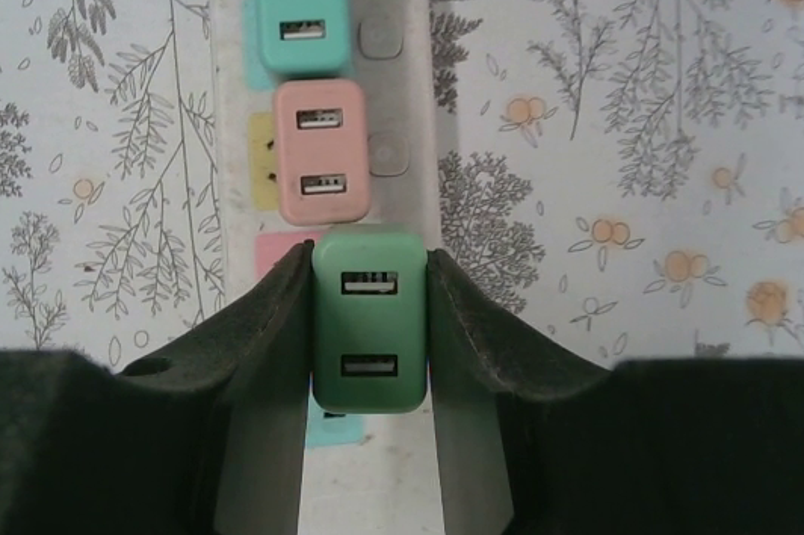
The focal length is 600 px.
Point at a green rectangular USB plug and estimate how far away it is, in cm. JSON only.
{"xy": [369, 337], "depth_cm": 12.7}
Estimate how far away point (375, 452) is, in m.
0.209
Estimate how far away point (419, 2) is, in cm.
21.2
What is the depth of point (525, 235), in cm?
24.6
